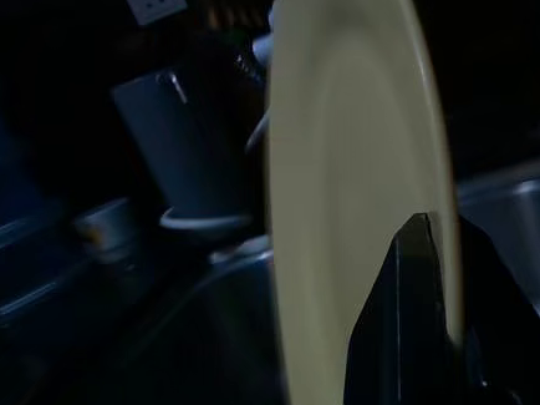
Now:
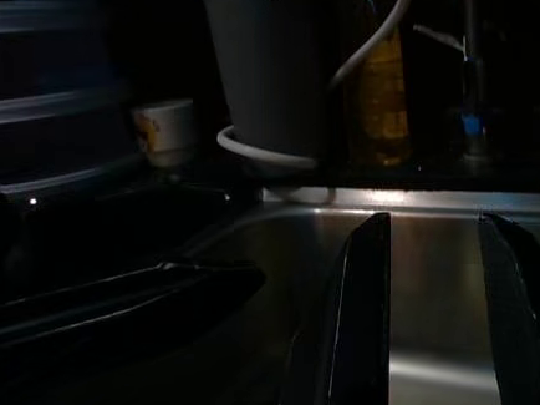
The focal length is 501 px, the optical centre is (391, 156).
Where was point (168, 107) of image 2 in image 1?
[107, 209]
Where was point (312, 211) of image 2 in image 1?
[260, 257]
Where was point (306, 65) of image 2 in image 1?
[223, 143]
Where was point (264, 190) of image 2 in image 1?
[213, 253]
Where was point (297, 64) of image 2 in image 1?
[216, 144]
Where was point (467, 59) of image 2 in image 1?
hidden
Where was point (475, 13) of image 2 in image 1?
hidden
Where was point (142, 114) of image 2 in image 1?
[84, 221]
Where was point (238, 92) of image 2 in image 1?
[171, 181]
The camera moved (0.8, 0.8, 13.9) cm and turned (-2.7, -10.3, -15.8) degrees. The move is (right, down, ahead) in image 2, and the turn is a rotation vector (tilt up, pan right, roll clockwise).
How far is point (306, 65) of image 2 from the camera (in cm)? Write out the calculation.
Same point in image 1: (223, 143)
Lens distortion: small
Without the rotation = (223, 143) rotated by (2.7, 10.3, 15.8) degrees = (329, 89)
Disparity in y = 89 - 65 = 24 px
Pixels from centre = 89 - 156 = -67 px
Depth = (focal length * move down - pixels from centre * move ahead) / disparity = (501 * 0.8 - (-67) * 13.9) / 24 = (400.8 - (-931.3)) / 24 = 1332.1 / 24 = 55.5 cm
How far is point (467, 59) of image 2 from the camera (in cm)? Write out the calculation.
Same point in image 1: hidden, so can't triangulate
Estimated depth: about 49.7 cm
